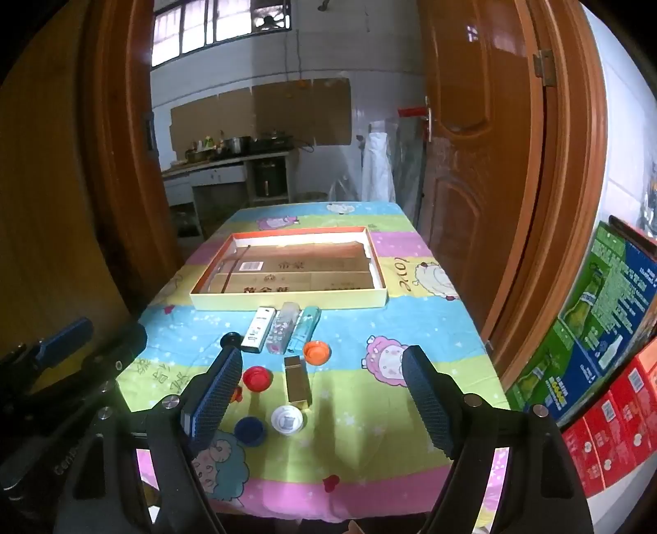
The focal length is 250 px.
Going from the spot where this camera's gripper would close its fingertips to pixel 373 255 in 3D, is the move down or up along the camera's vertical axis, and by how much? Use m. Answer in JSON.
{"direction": "up", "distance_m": 0.082}

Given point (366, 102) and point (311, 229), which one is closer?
point (311, 229)

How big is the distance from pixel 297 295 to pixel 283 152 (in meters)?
1.62

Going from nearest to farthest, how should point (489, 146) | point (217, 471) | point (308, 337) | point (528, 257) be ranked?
point (217, 471) < point (308, 337) < point (528, 257) < point (489, 146)

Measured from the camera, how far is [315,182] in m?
2.24

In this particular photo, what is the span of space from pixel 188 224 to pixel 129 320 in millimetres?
2009

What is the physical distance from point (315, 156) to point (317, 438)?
2.30 meters

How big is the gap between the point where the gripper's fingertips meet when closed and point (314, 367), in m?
0.16

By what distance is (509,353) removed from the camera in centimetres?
56.3

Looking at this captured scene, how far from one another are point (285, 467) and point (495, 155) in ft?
2.63

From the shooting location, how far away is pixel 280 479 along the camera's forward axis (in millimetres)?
171

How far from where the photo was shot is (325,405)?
239 millimetres

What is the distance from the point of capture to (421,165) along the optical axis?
125.4 cm

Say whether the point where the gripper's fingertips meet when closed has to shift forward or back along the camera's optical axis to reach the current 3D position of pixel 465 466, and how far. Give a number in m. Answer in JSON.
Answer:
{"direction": "back", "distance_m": 0.083}

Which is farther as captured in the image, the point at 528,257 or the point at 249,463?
the point at 528,257

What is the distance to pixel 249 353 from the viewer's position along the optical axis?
0.986ft

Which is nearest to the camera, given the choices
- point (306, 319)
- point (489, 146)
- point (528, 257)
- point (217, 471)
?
point (217, 471)

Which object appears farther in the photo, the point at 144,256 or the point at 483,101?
the point at 483,101

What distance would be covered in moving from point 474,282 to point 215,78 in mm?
2618

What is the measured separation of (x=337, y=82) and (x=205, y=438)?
2.46 m

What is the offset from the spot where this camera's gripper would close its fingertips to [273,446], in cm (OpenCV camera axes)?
(-4.9, 11.9, 7.0)

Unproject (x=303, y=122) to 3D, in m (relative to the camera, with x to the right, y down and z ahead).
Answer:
(-0.181, -1.424, 1.948)

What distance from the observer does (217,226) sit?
6.707 feet

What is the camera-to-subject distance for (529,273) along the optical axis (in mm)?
488

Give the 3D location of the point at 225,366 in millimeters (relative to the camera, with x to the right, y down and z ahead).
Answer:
(-41, 36, 97)

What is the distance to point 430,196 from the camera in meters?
1.15

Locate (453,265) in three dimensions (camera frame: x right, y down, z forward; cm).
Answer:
(51.9, -6.5, 92.2)
